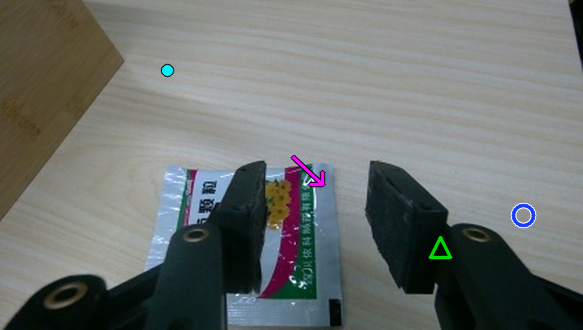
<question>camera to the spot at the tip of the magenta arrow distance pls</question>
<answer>138 mm.</answer>
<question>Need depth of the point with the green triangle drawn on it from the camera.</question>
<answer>72 mm.</answer>
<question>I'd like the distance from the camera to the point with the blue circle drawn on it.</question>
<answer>129 mm.</answer>
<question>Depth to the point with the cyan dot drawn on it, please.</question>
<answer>192 mm.</answer>
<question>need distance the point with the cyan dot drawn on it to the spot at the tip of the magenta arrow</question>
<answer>130 mm.</answer>
